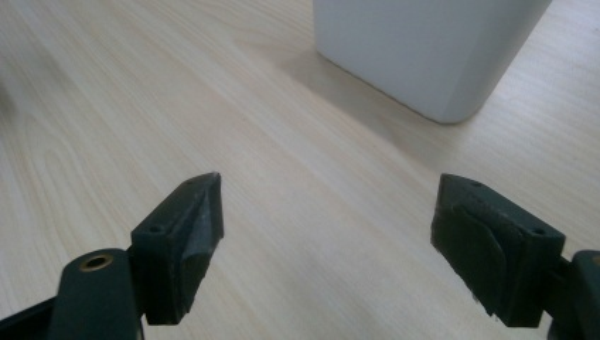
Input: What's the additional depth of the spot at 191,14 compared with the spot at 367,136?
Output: 9.6 cm
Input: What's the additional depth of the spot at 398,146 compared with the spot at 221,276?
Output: 4.3 cm
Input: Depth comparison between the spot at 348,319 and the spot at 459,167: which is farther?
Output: The spot at 459,167
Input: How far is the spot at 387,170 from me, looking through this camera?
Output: 20.2 cm
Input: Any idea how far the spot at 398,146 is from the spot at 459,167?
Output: 4.1 cm
